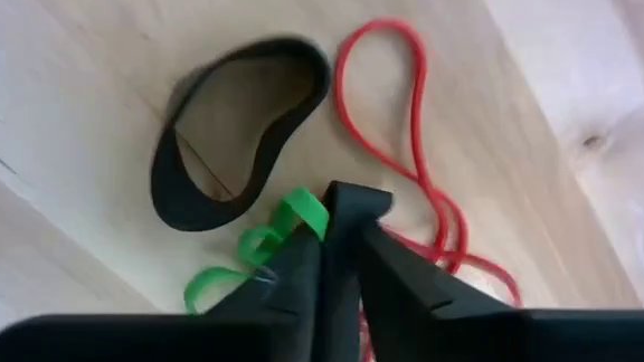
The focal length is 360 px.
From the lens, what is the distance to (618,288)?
0.461 feet

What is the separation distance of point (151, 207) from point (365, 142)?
0.216 feet

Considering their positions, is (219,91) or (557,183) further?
(557,183)

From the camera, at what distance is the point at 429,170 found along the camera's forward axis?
0.374 ft

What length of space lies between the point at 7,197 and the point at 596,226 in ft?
0.616

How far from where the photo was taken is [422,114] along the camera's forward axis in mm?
107

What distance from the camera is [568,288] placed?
0.137 metres

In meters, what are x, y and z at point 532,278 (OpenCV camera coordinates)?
(0.076, 0.035, 0.133)

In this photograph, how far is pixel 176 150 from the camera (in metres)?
0.099

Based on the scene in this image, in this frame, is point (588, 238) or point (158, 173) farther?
point (588, 238)

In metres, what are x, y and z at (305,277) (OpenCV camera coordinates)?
(-0.003, 0.019, 0.071)

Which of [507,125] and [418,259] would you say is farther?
[507,125]

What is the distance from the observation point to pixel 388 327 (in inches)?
3.02

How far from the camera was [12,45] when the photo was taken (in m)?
0.087

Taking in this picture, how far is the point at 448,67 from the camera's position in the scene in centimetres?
10.4

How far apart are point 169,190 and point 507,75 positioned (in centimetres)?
10.2

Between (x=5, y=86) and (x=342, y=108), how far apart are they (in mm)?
89

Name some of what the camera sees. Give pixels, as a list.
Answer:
- red rubber band [409, 169]
- wide black rubber band [237, 130]
- green rubber band [276, 229]
